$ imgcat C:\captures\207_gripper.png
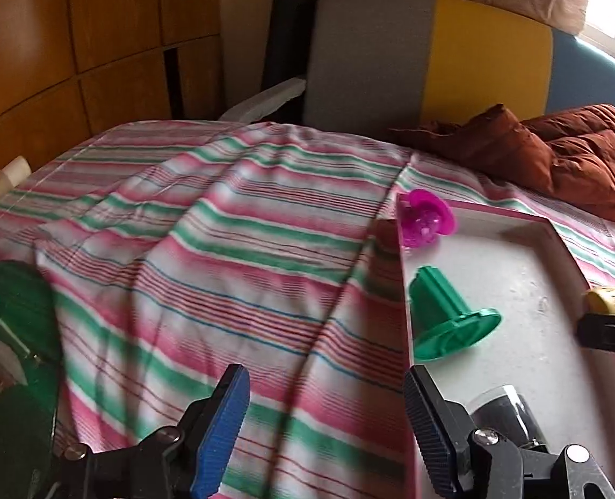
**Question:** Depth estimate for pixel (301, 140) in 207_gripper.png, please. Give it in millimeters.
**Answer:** 509 mm.

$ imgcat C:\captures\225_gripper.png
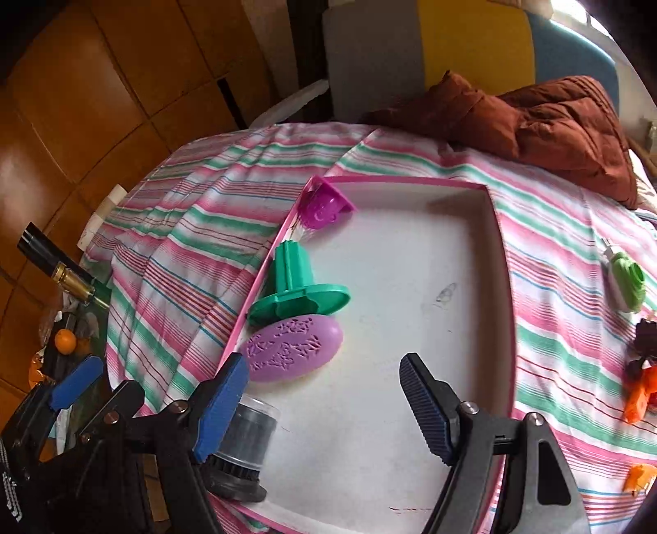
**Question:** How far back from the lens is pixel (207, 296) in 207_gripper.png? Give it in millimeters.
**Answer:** 264 mm.

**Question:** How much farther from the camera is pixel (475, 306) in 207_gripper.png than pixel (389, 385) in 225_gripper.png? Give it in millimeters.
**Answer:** 89 mm.

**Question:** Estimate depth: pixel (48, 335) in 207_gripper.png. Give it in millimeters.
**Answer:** 222 mm.

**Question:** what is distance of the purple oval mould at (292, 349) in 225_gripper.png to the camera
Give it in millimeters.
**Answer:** 160 mm.

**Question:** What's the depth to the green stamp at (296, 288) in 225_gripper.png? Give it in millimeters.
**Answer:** 171 mm.

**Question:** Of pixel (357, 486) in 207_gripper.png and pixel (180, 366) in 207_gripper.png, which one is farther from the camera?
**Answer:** Pixel (180, 366) in 207_gripper.png.

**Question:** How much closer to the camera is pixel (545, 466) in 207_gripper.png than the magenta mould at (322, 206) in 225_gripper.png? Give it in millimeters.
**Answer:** 169 mm.

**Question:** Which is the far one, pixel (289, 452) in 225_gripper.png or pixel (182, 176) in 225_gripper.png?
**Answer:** Pixel (182, 176) in 225_gripper.png.

